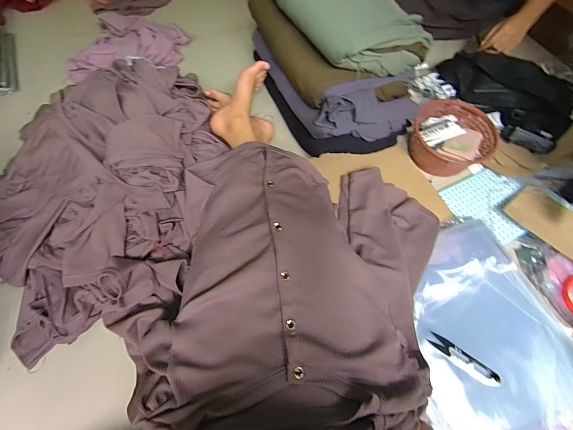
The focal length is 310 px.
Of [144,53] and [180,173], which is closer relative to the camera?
[180,173]

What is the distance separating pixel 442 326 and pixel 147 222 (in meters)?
0.585

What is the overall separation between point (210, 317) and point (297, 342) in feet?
0.437

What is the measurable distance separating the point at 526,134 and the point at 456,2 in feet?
1.538

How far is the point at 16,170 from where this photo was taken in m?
0.642

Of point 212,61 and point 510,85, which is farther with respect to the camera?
point 212,61

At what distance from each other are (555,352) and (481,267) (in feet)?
0.548

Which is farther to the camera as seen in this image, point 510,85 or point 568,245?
point 510,85

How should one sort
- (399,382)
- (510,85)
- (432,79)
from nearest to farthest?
(399,382)
(510,85)
(432,79)

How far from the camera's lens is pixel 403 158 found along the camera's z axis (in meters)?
0.791

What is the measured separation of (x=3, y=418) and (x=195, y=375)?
39.6cm

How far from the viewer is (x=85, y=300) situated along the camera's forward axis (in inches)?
21.86

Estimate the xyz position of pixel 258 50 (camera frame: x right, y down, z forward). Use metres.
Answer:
(-0.080, -0.454, 0.850)

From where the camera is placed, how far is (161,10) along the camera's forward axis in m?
1.053

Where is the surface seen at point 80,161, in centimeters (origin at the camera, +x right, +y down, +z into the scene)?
(-41.5, -10.9, 60.1)

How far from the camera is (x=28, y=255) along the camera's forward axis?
563mm

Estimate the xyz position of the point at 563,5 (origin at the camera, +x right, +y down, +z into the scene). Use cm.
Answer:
(75.3, -57.5, 90.6)

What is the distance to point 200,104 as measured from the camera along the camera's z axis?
0.704 meters

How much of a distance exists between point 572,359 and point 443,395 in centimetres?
22.7

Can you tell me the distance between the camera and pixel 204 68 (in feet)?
2.973

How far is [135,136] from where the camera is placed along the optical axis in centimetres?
57.9

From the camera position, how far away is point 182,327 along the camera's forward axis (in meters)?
0.473

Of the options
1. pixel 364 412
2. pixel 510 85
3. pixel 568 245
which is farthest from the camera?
pixel 510 85
